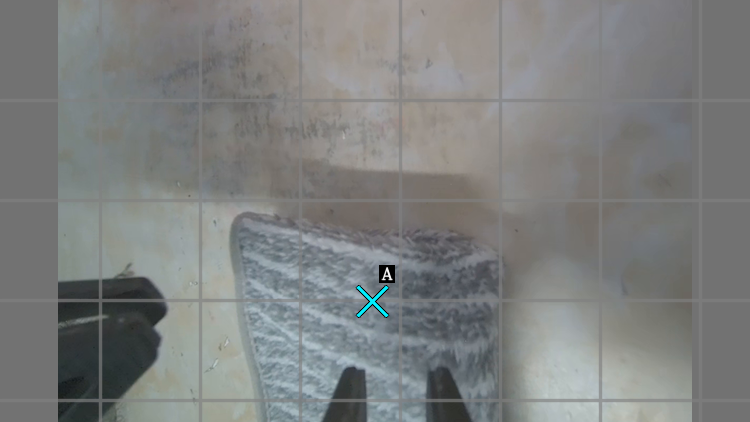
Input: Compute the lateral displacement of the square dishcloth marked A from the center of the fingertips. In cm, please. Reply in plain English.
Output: Seen from the wrist camera, the square dishcloth marked A is offset from the fingertips by 1.2 centimeters to the left.
